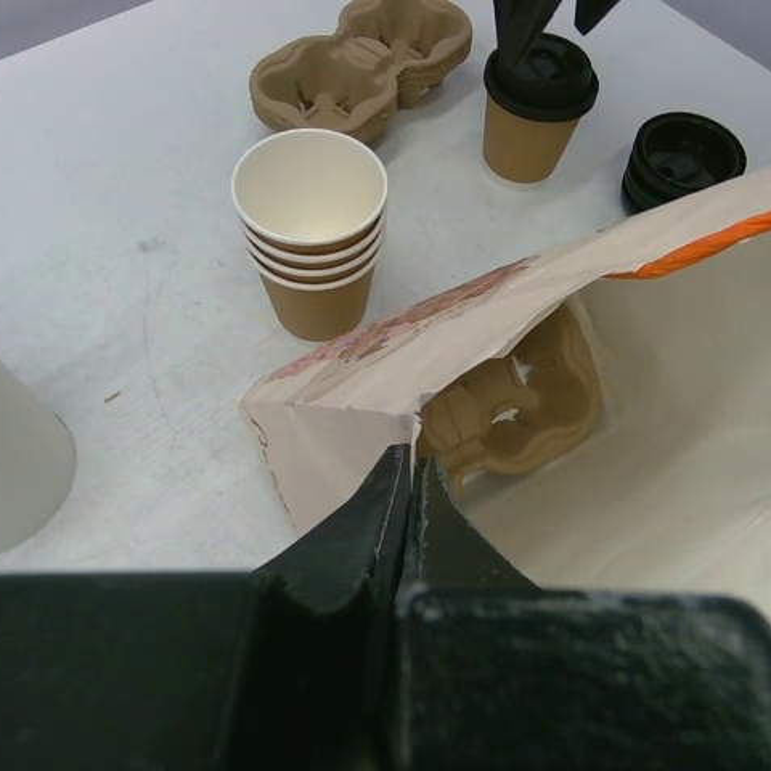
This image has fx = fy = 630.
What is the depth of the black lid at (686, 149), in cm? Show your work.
Actual span ≈ 9.1 cm
Opposite edges: (624, 173), (731, 133)
Span in pixels = √((731 − 624)² + (173 − 133)²) = 114 px
Distance = focal length × actual span ÷ span in pixels = 630 × 9.1 ÷ 114 = 50.3 cm
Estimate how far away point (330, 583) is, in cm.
7.3
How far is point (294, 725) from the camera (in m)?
0.046
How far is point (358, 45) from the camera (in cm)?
52.3
